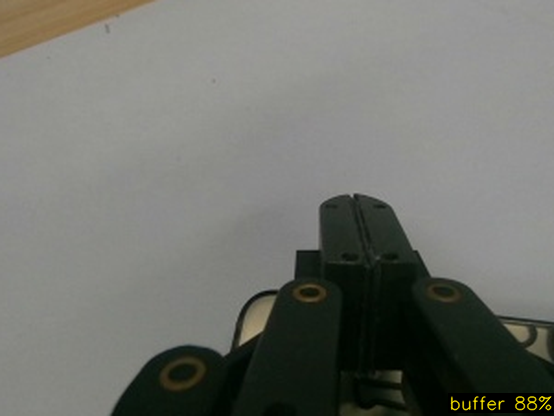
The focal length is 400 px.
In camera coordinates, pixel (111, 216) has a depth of 15cm.
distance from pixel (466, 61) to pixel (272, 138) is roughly 8cm
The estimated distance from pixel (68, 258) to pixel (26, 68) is 11cm.
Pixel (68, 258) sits 14cm from the camera.
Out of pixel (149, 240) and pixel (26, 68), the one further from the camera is pixel (26, 68).
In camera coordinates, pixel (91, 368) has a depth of 12cm.
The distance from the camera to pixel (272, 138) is 15cm.
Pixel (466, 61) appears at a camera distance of 15cm.
